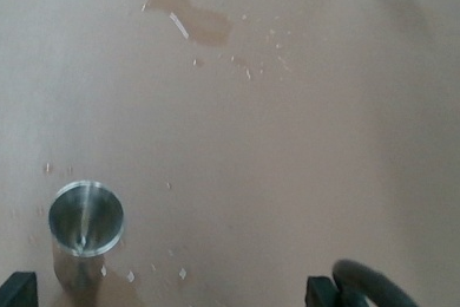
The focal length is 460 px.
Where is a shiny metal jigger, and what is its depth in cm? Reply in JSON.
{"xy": [85, 215], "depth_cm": 30.0}
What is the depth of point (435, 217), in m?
0.51
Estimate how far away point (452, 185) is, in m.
0.54
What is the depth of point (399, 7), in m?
0.69
